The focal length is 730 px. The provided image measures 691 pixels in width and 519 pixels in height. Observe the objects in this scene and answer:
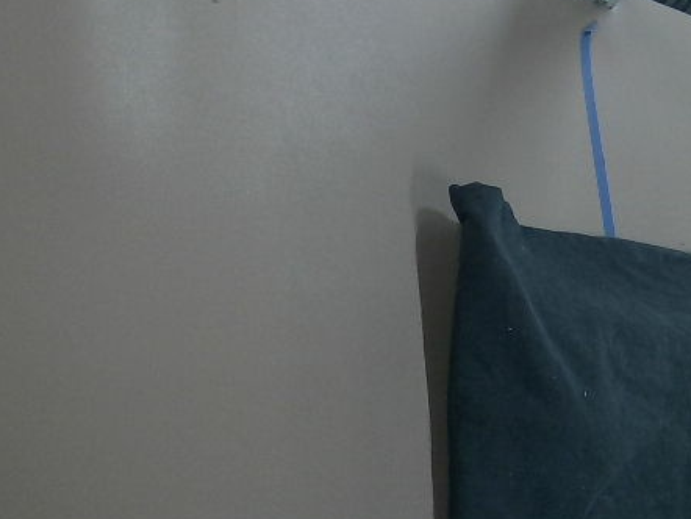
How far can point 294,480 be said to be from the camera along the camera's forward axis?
0.344 meters

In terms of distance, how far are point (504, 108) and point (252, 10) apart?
17.6 cm

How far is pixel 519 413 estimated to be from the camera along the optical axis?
386 mm

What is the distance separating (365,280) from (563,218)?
16.3 cm

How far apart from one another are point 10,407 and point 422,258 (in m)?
0.222

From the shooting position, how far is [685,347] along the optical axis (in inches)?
18.70

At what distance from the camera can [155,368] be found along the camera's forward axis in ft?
1.081

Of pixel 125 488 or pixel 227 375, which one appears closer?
pixel 125 488

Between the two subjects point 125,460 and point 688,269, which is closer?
point 125,460

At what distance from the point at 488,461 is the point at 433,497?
34 millimetres

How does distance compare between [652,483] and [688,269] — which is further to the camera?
[688,269]

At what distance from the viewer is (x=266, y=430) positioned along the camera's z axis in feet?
1.130

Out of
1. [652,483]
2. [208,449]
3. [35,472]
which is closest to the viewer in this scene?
[35,472]

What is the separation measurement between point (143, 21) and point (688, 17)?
466mm

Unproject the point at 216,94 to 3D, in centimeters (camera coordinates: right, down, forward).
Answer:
(-6.7, -8.6, 38.3)

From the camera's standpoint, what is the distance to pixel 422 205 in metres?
0.426

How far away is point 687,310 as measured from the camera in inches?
19.43

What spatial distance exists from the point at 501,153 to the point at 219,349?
22.9cm

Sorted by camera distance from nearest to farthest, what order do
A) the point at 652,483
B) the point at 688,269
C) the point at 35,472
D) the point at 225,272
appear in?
the point at 35,472
the point at 225,272
the point at 652,483
the point at 688,269

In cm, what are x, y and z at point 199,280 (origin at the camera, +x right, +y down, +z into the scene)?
(-7.0, 1.0, 35.1)

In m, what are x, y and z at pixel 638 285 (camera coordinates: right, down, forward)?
(0.198, 0.017, 0.483)

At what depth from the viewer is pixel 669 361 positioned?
46.4 cm

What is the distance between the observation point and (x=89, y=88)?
353 millimetres
